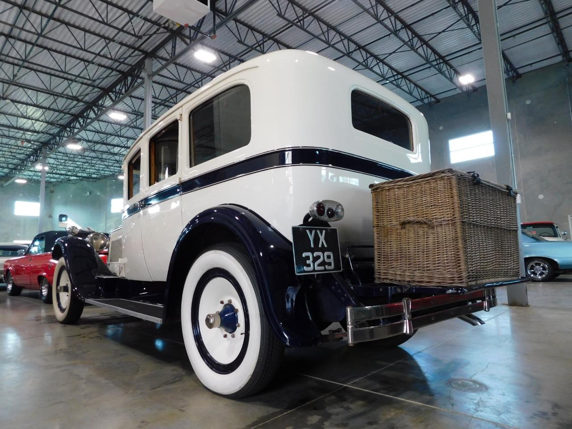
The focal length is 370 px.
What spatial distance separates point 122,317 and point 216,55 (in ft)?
32.6

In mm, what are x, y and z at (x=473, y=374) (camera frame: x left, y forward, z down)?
(-1292, 2521, 1104)

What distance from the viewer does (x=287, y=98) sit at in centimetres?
221

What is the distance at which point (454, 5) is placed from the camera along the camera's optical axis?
10.3m

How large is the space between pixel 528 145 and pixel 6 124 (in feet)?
79.4

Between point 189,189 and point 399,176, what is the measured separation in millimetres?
1661

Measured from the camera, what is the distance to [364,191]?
2.48 m

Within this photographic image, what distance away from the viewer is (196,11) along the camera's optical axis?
704 centimetres

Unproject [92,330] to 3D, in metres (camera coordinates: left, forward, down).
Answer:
(2.28, 4.29, 1.36)

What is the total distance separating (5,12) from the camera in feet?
33.2

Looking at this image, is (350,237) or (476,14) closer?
(350,237)

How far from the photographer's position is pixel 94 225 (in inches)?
1198

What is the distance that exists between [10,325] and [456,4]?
41.2 feet

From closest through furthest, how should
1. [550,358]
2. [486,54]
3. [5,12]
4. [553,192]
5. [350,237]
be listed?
[350,237] → [550,358] → [486,54] → [5,12] → [553,192]

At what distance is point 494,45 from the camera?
592 cm

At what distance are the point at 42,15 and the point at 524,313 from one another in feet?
43.8

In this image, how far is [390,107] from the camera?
3.01 m

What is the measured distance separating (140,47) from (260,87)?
12.2 meters

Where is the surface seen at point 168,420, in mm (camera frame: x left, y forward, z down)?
(607, 1888, 1064)

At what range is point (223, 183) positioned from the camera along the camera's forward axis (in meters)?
2.49

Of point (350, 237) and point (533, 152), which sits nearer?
point (350, 237)

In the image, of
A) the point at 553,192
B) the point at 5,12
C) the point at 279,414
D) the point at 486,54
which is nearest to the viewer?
the point at 279,414

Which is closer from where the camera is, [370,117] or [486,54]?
[370,117]
